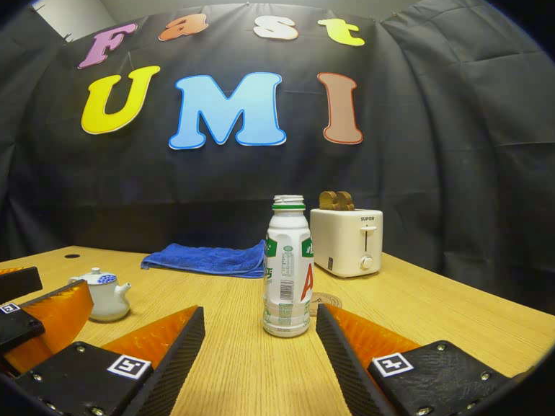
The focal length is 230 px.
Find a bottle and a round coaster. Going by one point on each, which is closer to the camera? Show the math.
Bottle: at (288, 241), depth ≈ 24.2 cm
Round coaster: at (320, 297), depth ≈ 36.7 cm
Depths: 24.2 < 36.7
Answer: bottle
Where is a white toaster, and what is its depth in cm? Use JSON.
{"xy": [346, 231], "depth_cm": 44.0}
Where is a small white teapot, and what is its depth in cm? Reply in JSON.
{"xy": [112, 306], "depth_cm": 24.4}
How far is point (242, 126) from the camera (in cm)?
63.6
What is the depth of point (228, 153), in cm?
64.1
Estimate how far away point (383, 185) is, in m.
0.690
